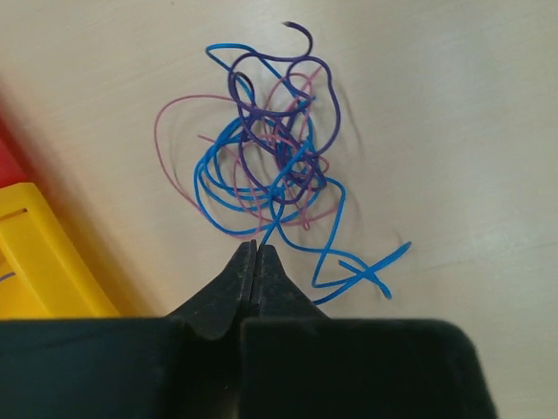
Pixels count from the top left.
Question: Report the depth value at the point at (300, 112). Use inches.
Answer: It's about 7.4 in away.

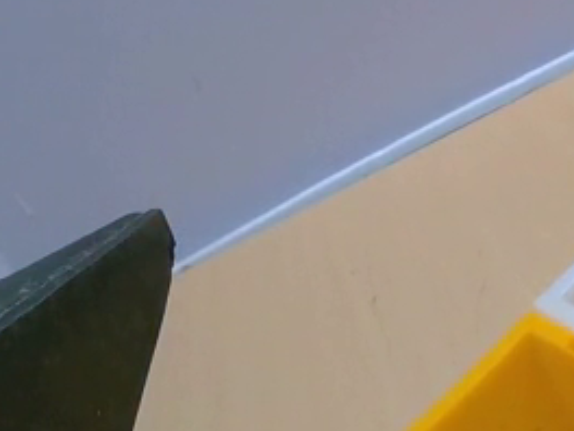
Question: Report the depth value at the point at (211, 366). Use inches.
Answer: It's about 23.8 in away.

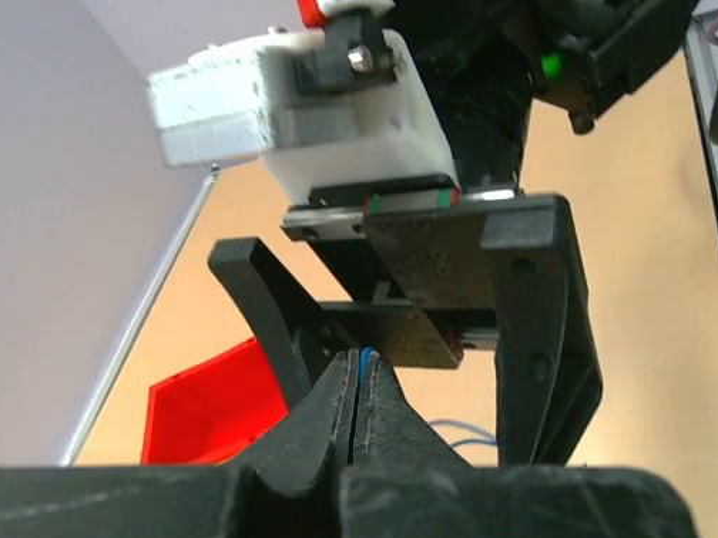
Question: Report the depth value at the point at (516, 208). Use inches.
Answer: It's about 5.8 in away.

